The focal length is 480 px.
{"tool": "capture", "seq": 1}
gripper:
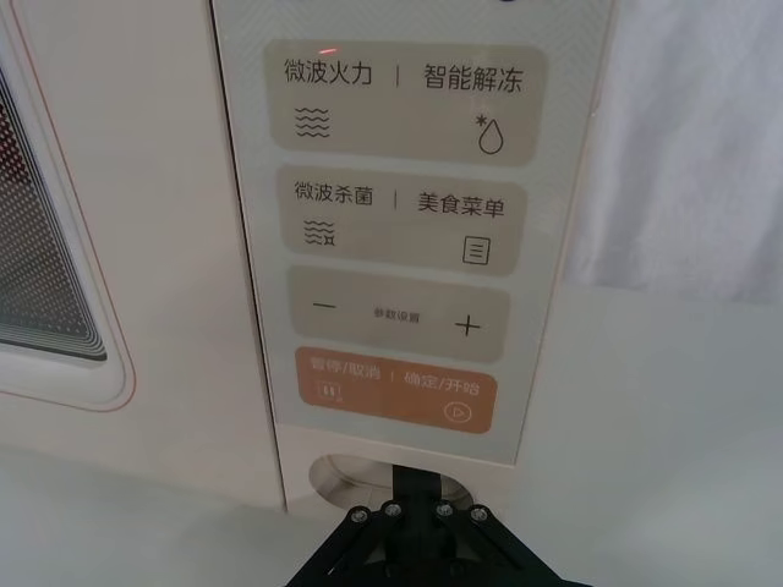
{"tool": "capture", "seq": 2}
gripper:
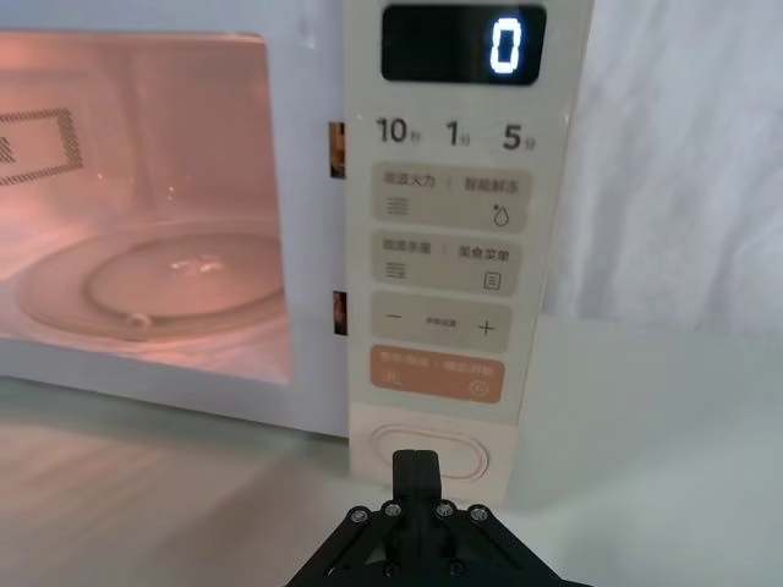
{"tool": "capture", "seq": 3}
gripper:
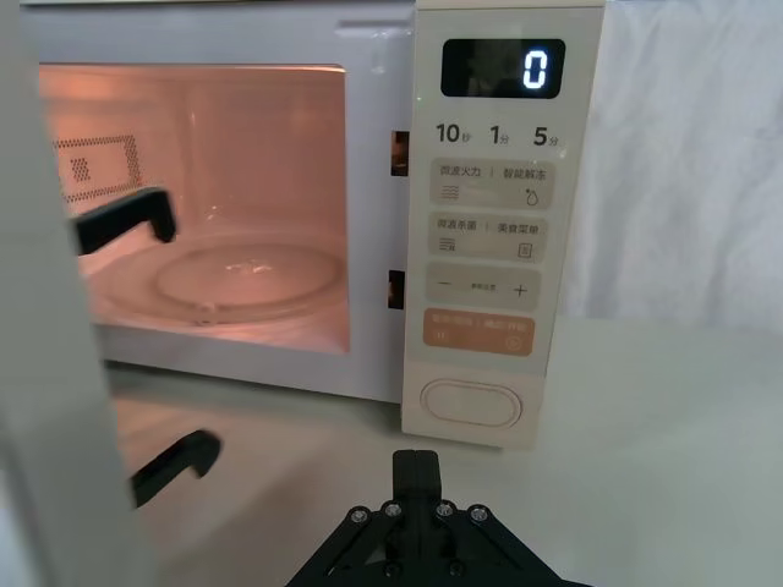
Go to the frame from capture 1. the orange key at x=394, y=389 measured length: 2.3 inches
